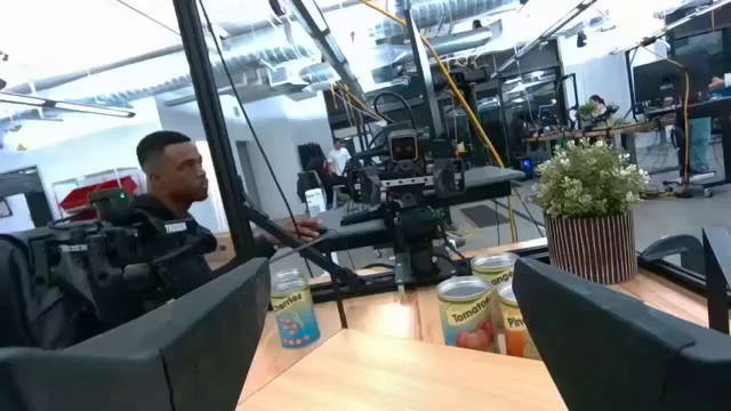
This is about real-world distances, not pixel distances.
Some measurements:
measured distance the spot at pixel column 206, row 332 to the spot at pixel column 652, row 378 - 0.3 feet
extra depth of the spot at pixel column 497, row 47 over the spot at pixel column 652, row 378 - 15.0 feet
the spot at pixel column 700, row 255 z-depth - 1.9 feet
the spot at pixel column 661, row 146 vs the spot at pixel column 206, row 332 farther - the spot at pixel column 661, row 146
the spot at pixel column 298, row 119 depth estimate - 14.9 feet
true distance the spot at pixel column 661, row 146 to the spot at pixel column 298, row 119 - 13.5 feet
